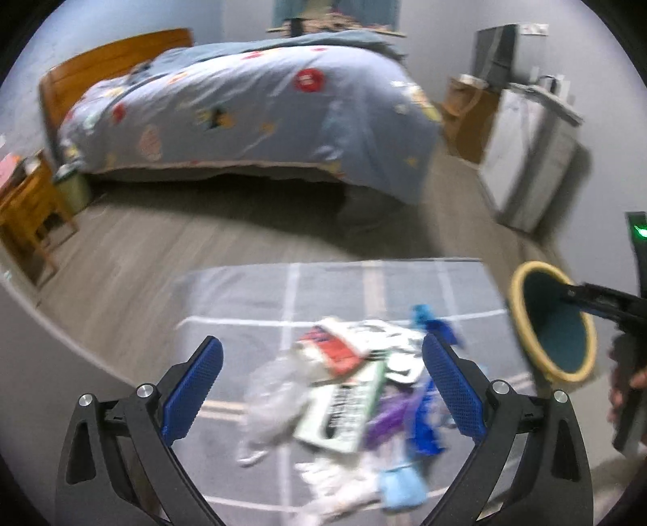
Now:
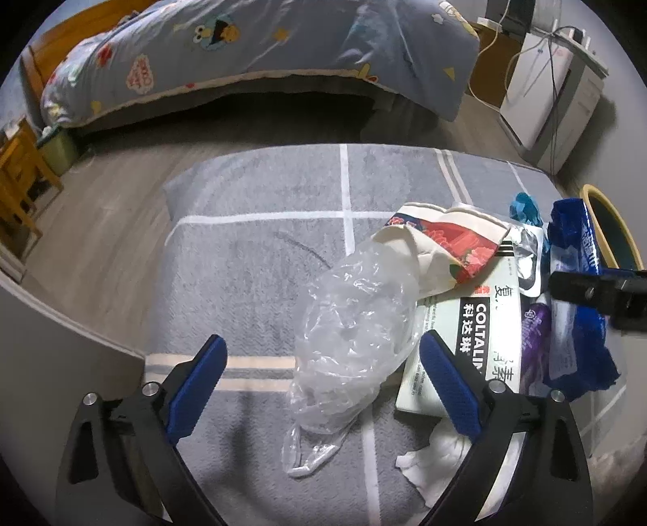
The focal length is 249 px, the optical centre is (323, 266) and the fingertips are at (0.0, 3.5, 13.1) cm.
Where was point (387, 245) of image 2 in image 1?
[296, 352]
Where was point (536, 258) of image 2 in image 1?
[419, 355]
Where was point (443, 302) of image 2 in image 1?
[326, 385]
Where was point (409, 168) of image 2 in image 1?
[339, 283]
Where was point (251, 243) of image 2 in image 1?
[229, 339]
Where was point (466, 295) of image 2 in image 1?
[341, 383]
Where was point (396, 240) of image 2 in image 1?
[301, 350]
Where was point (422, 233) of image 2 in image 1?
[316, 346]
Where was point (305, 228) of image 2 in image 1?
[261, 332]
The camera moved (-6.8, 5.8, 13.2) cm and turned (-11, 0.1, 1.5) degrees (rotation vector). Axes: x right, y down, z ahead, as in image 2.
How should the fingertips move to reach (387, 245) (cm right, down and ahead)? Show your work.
Same point in image 1: (296, 352)
Lens distortion: small
With the camera's turn undone = (296, 352) rotated by (11, -0.1, -1.5) degrees = (298, 302)
Shift in x = 298 − 387 = -89 px
Pixels from centre = 298 − 323 = -25 px
Depth = (focal length × move right − pixels from centre × move ahead) ÷ shift = (249 × (-6.8) − (-25) × 13.2) ÷ (-89) = (-1693.2 − (-330)) ÷ (-89) = -1363.2 ÷ (-89) = 15.3 cm
Right of the camera = (x − centre x) × depth ÷ focal length = (387 − 323) × 15.3 ÷ 249 = 3.9 cm
Down from the camera = (y − centre y) × depth ÷ focal length = (245 − 266) × 15.3 ÷ 249 = -1.3 cm
Offset = (right, down, depth) − fingertips = (3.9, -1.3, 15.3) − (0.0, 3.5, 13.1) = (3.9, -4.8, 2.2) cm
Between the fingers? no
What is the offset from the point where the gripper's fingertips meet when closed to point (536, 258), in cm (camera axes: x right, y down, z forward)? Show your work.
Same point in image 1: (419, 355)
Lens distortion: too large to triangulate
Estimated depth ≈ 15.5 cm
Right of the camera ≈ 18.2 cm
Down from the camera ≈ -0.7 cm
Offset = (right, down, depth) − fingertips = (18.2, -0.7, 15.5) − (0.0, 3.5, 13.1) = (18.2, -4.2, 2.4) cm
Between the fingers? no
